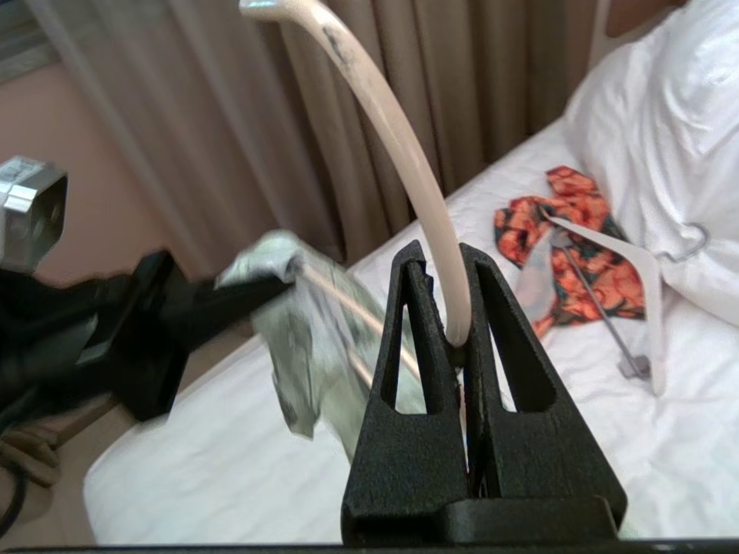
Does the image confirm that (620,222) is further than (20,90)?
No

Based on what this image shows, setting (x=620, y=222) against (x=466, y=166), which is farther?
(x=466, y=166)

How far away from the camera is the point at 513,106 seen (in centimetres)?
199.0

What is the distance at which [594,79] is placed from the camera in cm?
120.7

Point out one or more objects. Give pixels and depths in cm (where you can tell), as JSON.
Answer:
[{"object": "orange-red floral garment", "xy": [583, 246], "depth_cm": 100.3}, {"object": "wide flat white hanger", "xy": [655, 308]}]

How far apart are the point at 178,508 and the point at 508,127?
1.786 metres

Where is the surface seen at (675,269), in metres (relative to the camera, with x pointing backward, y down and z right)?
(-0.857, -0.013, 0.559)

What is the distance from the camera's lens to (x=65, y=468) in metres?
1.803

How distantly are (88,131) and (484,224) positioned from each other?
1.149 metres

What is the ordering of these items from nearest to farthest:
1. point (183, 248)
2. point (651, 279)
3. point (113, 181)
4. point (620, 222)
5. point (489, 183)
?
point (651, 279) → point (620, 222) → point (489, 183) → point (113, 181) → point (183, 248)

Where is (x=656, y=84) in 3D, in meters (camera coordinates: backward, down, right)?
(-0.912, -0.375, 0.557)

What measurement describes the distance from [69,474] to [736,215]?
209.9 centimetres

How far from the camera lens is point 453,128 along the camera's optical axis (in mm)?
1913

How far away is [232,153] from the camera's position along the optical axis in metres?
1.752

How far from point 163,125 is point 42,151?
32.9 centimetres

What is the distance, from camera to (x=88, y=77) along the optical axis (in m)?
1.338

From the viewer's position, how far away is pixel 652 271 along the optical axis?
87.2 centimetres

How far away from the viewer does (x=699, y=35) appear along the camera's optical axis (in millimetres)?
829
